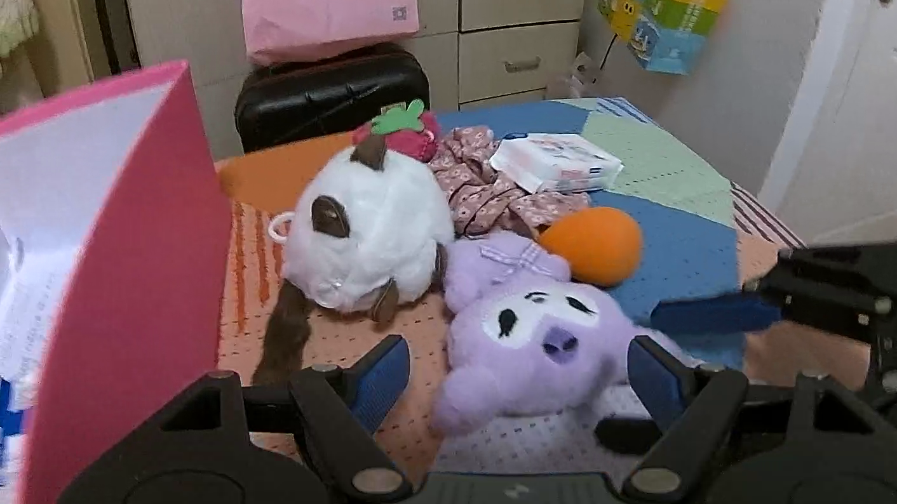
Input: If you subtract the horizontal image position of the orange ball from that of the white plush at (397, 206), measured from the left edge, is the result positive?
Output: no
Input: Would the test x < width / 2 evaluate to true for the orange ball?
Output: no
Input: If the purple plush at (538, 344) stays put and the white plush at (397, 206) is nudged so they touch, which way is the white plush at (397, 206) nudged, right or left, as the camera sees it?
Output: right
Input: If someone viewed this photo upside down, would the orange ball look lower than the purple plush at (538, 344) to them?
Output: yes
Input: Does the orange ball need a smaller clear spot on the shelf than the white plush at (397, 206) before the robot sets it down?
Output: yes
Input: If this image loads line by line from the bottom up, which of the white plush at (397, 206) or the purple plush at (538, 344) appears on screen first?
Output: the purple plush
